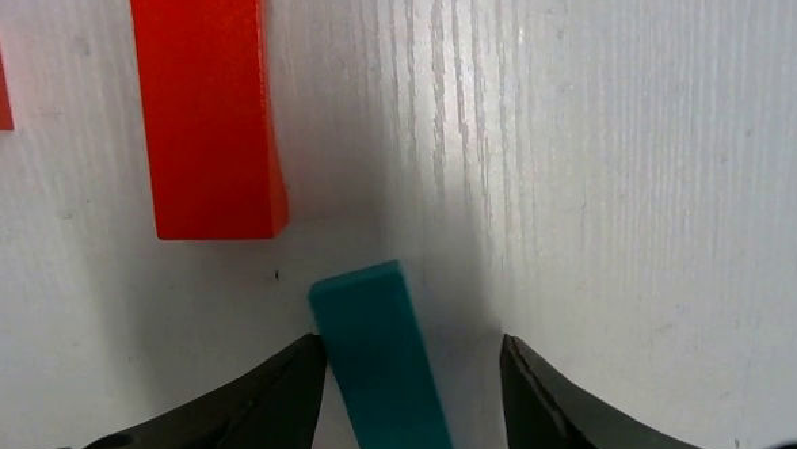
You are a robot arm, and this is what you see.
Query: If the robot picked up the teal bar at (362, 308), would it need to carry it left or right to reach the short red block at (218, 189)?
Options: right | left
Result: left
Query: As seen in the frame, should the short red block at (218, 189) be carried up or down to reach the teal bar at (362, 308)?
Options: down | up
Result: down
